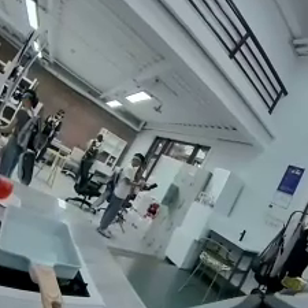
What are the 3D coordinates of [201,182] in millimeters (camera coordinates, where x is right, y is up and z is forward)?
(726, -444, 3252)

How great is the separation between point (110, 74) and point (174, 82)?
1684mm

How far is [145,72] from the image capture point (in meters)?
3.41

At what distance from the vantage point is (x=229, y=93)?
2.54m

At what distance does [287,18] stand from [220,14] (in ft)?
4.89

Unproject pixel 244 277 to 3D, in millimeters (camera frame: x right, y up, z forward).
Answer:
(999, -1541, 2123)

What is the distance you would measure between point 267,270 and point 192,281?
99.4 cm

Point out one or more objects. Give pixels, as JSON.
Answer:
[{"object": "pan", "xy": [33, 245]}]

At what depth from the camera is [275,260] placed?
1853 millimetres

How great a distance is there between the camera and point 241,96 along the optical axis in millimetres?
2577

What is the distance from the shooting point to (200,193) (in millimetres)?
3173

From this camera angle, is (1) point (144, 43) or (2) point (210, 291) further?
(1) point (144, 43)

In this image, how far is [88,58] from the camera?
170.25 inches

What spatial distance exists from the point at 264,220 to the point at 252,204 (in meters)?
0.34

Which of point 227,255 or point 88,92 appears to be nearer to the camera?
point 227,255

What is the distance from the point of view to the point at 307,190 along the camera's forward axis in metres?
2.09

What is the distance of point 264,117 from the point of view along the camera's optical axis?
274.8 cm

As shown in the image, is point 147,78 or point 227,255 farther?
point 147,78
